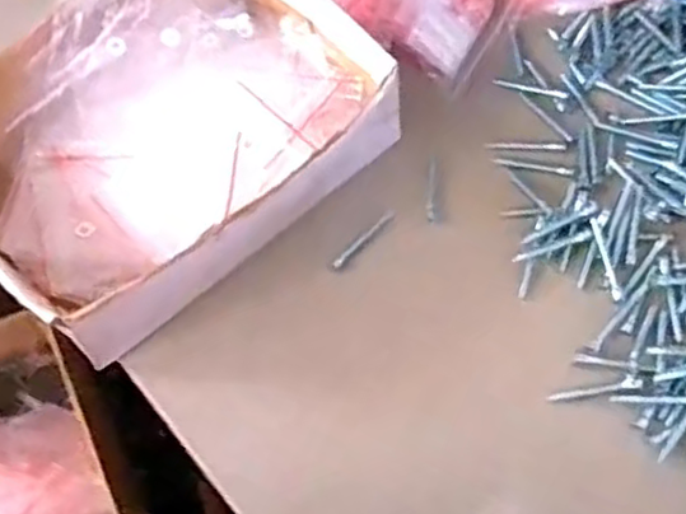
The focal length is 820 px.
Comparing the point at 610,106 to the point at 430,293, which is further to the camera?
the point at 610,106

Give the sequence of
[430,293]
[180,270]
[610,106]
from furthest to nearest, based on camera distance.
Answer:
[610,106] > [430,293] > [180,270]

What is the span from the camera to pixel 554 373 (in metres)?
0.427

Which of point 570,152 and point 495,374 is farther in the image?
point 570,152

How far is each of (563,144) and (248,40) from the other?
20.6cm

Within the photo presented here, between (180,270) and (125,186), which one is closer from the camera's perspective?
(180,270)

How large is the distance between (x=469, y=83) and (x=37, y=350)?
0.549 meters

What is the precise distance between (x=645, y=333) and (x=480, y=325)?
0.086m

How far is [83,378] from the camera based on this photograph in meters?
0.781

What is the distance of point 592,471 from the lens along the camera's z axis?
0.403 m

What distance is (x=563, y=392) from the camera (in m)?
0.421

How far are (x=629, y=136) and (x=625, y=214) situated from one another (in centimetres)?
6.4

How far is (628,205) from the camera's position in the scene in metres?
0.459

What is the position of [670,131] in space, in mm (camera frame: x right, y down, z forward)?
(198, -76, 492)

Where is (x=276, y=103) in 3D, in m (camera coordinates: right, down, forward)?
(-0.039, -0.091, 0.490)

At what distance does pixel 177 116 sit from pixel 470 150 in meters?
0.176

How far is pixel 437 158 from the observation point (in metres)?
0.492

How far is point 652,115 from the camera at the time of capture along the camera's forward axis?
0.498 meters

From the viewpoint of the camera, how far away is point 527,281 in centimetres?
45.3

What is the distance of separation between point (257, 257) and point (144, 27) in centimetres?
16.2

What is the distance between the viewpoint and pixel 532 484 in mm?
404

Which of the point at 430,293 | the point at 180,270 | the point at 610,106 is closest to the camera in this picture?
the point at 180,270

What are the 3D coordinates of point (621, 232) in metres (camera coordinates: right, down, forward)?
(0.156, -0.014, 0.456)
